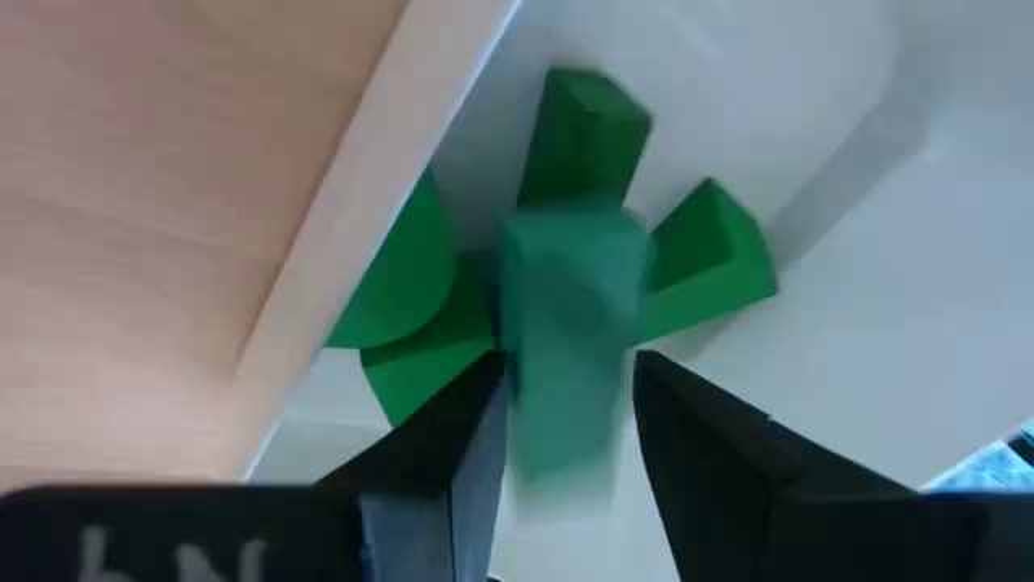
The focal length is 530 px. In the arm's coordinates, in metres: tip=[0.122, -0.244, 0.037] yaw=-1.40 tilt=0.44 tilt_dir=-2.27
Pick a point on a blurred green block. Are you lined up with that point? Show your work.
Blurred green block: at (564, 340)
Where the gripper would land: (567, 376)
Error right in the picture ≈ -0.002 m
Error up in the picture ≈ 0.013 m
Picture right, in the arm's axes = (cos(yaw), sin(yaw)) = (cos(-1.40), sin(-1.40)) = (0.170, -0.985)
Picture up, in the arm's axes = (-sin(yaw), cos(yaw)) = (0.985, 0.170)
Move = error right * picture right + error up * picture up = -0.002 * (0.170, -0.985) + 0.013 * (0.985, 0.170) = (0.012, 0.004) m
Goal = tip + move = (0.122, -0.244) + (0.012, 0.004) = (0.134, -0.240) m
Length of the move = sqrt(0.012^2 + 0.004^2) = 0.013 m
Lined up (within 0.02 m)? 0.013 < 0.02, so yes
